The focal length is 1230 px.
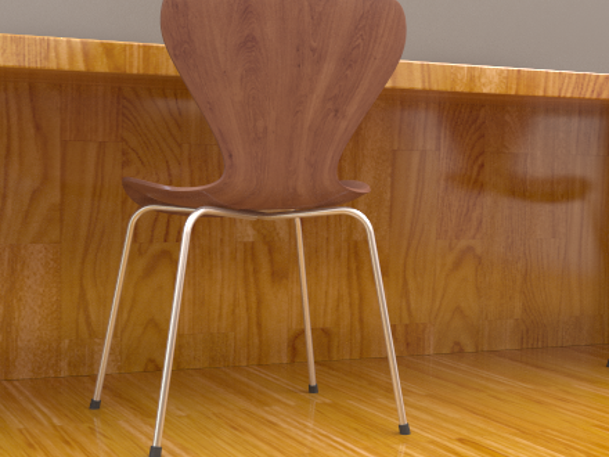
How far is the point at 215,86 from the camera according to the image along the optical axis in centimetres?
180

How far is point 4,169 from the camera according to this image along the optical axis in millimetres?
2331

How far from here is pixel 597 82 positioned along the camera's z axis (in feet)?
7.57

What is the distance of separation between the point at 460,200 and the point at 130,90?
77 centimetres

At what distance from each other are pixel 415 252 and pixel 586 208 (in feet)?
1.53

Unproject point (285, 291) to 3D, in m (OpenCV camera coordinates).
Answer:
(-0.04, 0.13, 2.57)

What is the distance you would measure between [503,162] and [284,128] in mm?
1031

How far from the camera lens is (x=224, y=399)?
220cm

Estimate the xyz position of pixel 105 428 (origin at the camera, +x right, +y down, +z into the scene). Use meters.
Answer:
(-0.31, 0.32, 1.96)

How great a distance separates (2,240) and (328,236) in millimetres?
667

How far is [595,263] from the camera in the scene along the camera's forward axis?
2883mm

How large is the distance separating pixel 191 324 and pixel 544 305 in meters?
0.86

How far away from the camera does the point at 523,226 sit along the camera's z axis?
2795mm

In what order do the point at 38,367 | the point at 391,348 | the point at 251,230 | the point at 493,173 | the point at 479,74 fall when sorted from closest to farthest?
the point at 391,348, the point at 479,74, the point at 38,367, the point at 251,230, the point at 493,173

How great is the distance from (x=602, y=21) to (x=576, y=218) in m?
0.48

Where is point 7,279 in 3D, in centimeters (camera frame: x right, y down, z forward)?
(-55, 10, 235)

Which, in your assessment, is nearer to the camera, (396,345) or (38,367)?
(38,367)

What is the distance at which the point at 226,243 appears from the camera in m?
2.51

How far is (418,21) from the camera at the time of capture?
2.70 metres

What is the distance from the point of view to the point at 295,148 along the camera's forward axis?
1.87m

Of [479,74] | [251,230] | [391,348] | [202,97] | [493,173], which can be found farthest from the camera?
[493,173]

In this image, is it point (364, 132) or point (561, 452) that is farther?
point (364, 132)

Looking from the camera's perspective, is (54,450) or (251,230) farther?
(251,230)
